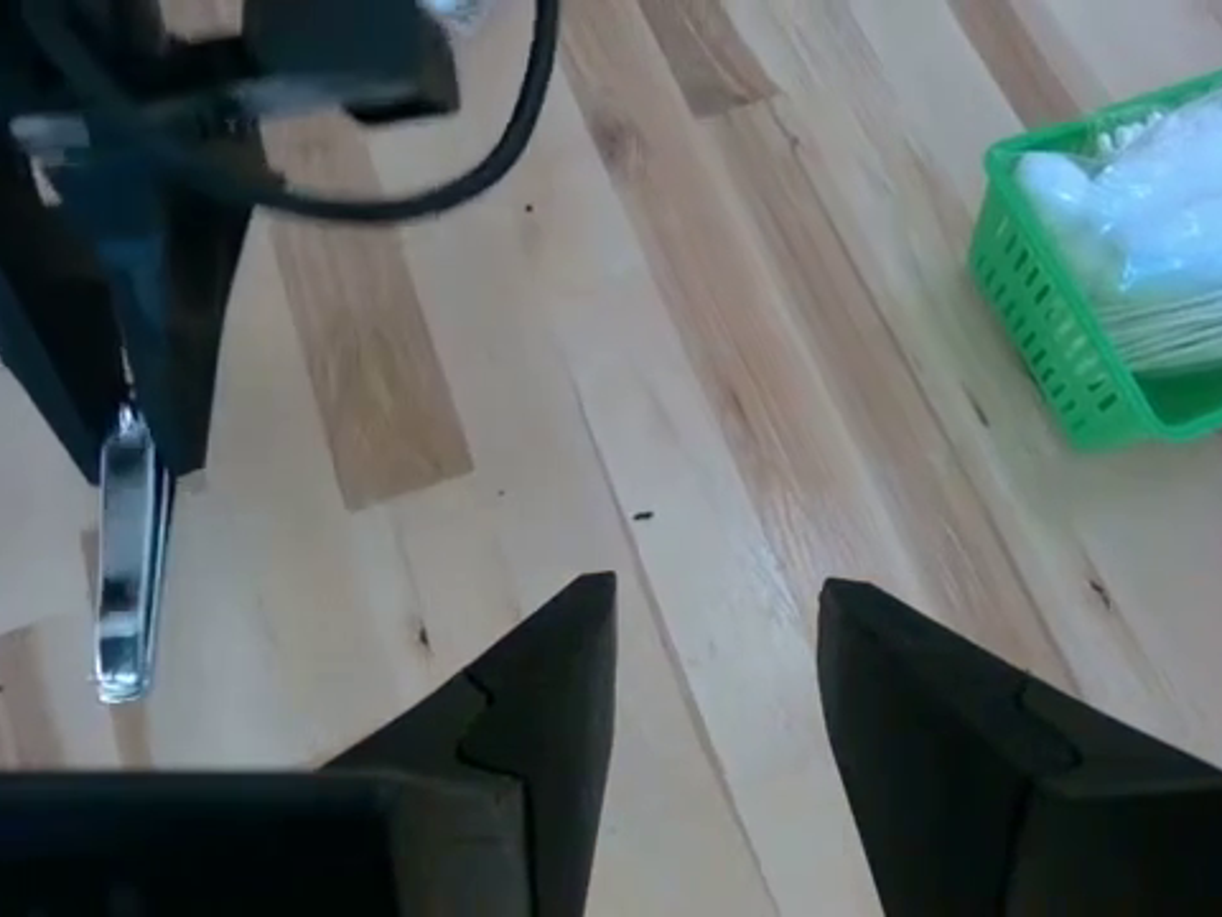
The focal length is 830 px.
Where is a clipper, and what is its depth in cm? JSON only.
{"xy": [126, 561], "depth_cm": 18.7}
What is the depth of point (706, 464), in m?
0.30
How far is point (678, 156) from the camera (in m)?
0.34
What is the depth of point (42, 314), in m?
0.19
